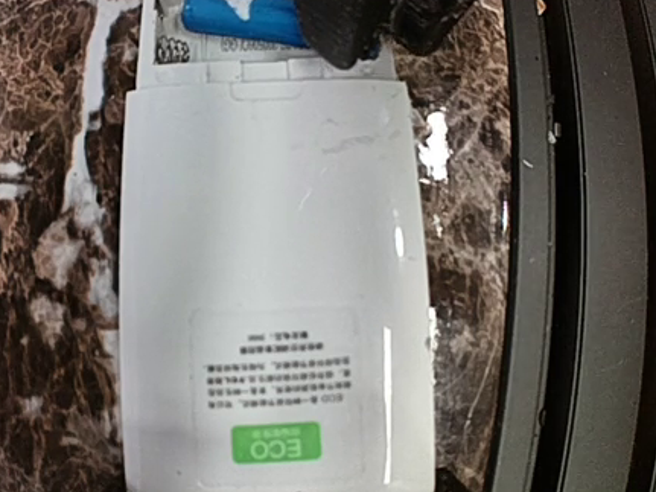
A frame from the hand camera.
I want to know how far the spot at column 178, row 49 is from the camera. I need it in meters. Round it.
Around 0.10 meters.
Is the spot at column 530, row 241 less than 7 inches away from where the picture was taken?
yes
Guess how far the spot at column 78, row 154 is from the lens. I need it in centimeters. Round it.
10 centimeters.
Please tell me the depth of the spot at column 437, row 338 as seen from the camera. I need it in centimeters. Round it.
The camera is 11 centimeters from the spot at column 437, row 338.
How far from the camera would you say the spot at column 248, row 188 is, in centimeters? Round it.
Estimated at 9 centimeters.
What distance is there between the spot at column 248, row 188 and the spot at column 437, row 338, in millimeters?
Somewhere around 50 millimeters.
